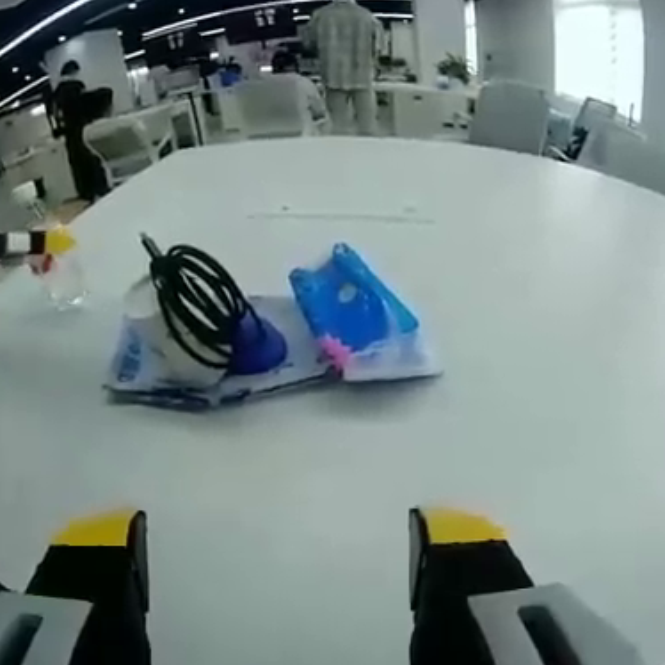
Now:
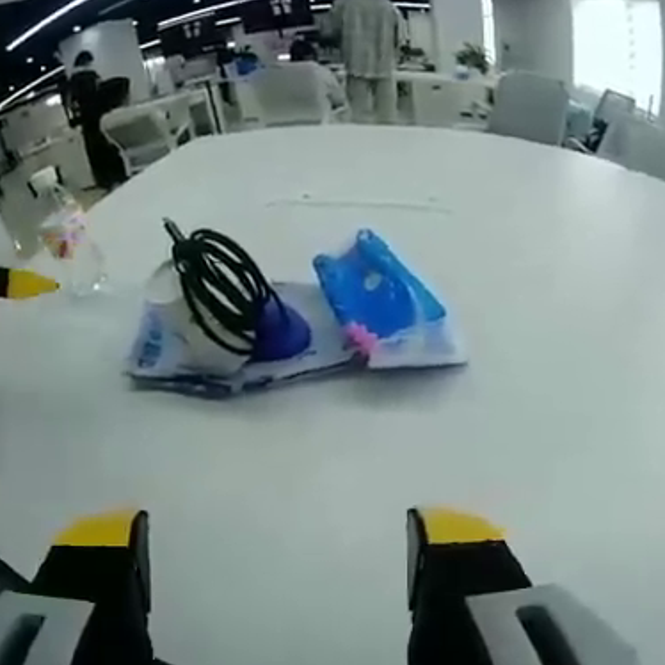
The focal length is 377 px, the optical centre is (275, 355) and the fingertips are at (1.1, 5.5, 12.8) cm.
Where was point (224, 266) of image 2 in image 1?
[201, 280]
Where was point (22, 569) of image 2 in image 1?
[11, 585]
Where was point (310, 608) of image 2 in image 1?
[299, 615]
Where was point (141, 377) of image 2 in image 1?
[121, 391]
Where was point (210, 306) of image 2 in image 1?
[187, 321]
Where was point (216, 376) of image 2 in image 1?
[194, 389]
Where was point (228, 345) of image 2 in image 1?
[205, 360]
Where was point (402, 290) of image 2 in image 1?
[376, 303]
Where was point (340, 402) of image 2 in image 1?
[317, 414]
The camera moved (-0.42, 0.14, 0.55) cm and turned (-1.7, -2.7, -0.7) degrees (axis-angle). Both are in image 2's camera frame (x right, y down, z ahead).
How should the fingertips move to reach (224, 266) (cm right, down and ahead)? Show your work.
In image 1: (201, 280)
Lens distortion: small
Corrected for the turn = (201, 280) rotated by (1.7, 2.7, 0.7) degrees = (220, 268)
Parallax in x = 220 - 224 = -4 px, too small to triangulate
Depth ≈ 30.4 cm
Right of the camera ≈ -4.2 cm
Down from the camera ≈ -7.4 cm
Offset = (right, down, depth) - fingertips = (-4.2, -7.4, 30.4) - (1.1, 5.5, 12.8) = (-5.3, -12.9, 17.6) cm
Between the fingers? no
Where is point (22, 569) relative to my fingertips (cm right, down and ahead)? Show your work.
In image 1: (11, 585)
Lens distortion: too large to triangulate
Depth ≈ 20.0 cm
Right of the camera ≈ -19.0 cm
Down from the camera ≈ 16.1 cm
Offset = (right, down, depth) - fingertips = (-19.0, 16.1, 20.0) - (1.1, 5.5, 12.8) = (-20.1, 10.6, 7.2) cm
Between the fingers? no
